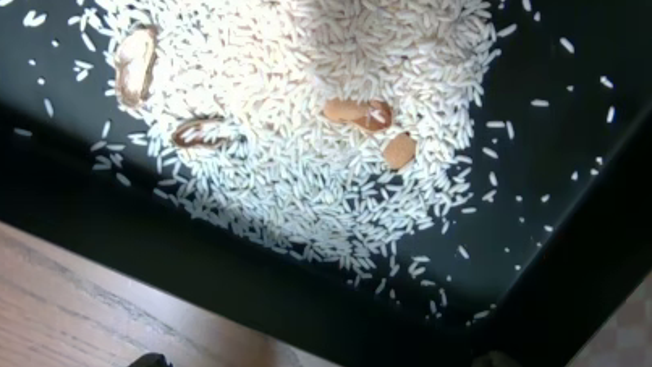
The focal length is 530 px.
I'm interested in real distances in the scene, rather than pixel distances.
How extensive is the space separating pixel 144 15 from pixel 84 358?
15.8 cm

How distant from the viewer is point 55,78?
188 millimetres

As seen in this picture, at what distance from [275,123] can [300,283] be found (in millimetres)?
66

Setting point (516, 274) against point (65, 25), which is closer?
point (65, 25)

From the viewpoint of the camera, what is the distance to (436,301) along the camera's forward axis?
22.6 cm

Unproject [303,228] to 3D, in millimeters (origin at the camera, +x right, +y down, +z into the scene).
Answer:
(-9, 18, 211)

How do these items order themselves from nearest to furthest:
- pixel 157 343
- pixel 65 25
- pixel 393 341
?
pixel 65 25 < pixel 393 341 < pixel 157 343

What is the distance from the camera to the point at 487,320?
0.751 feet

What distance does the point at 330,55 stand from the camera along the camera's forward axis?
0.601 ft

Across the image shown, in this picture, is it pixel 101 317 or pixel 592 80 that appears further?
pixel 101 317

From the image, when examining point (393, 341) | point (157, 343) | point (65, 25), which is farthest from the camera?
point (157, 343)

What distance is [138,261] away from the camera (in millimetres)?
178

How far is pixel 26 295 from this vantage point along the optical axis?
22.5 centimetres

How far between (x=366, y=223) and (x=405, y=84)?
5.7 centimetres

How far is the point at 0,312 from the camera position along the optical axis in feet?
0.751

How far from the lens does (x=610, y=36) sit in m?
0.186

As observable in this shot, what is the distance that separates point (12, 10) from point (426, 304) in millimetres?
194

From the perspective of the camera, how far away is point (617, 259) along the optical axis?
18.7cm

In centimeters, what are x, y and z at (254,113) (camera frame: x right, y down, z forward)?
(-2.6, -2.5, 19.1)

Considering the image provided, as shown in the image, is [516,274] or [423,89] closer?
[423,89]

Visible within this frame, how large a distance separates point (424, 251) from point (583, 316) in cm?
6.2

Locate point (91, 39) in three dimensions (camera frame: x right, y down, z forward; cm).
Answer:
(-8.2, -5.0, 18.3)
